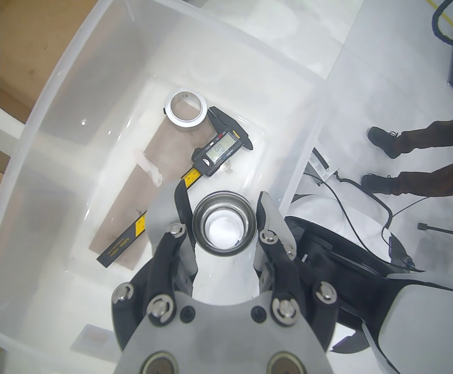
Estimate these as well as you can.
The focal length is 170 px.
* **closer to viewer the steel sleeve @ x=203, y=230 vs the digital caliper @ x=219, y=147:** steel sleeve
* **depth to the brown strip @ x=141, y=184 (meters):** 0.207
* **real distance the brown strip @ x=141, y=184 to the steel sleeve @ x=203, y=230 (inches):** 5.2
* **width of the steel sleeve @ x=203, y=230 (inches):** 1.7
